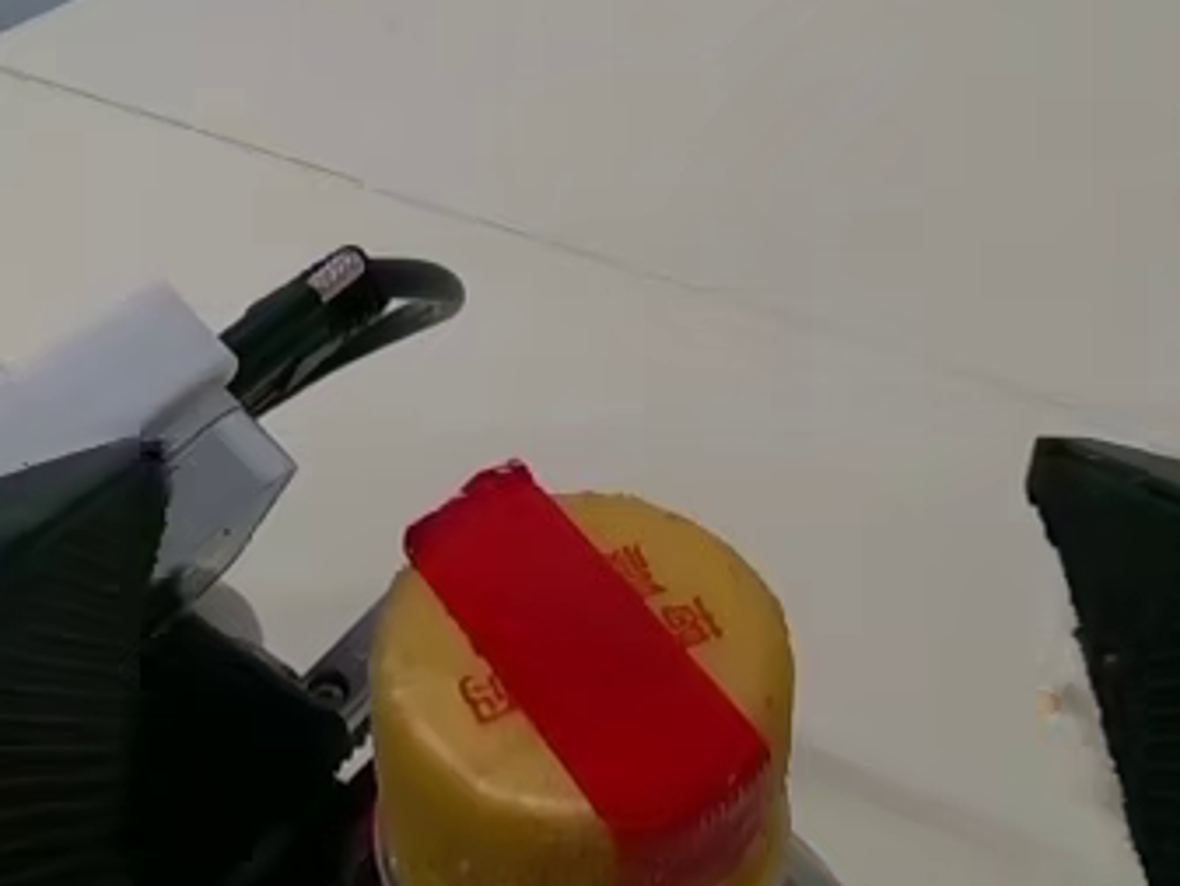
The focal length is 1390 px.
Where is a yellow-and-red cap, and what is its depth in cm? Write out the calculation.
Position in the image: (586, 691)
Edges: (376, 727), (785, 746)
Span in the image = √((785 - 376)² + (746 - 727)²) = 409 px
Physical span ≈ 2.6 cm
Distance from the camera = focal length × physical span / span in the image = 1390 × 2.6 / 409 = 8.8 cm
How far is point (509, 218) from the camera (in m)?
0.492
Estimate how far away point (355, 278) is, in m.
0.182
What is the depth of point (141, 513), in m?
0.093
